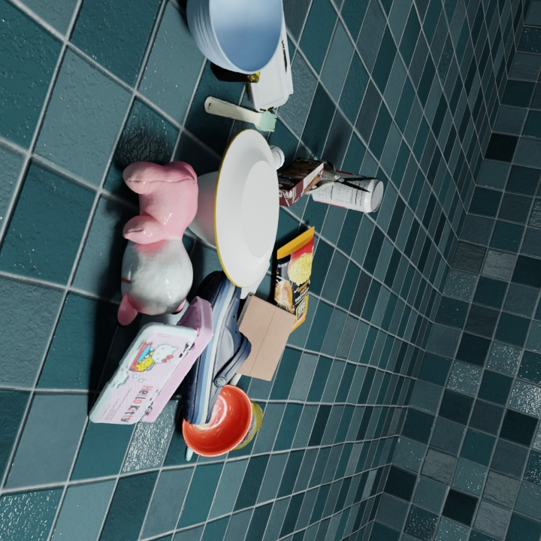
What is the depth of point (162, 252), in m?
0.848
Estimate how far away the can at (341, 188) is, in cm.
138.2
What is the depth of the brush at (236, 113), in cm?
106.6
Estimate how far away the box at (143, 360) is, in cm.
91.8
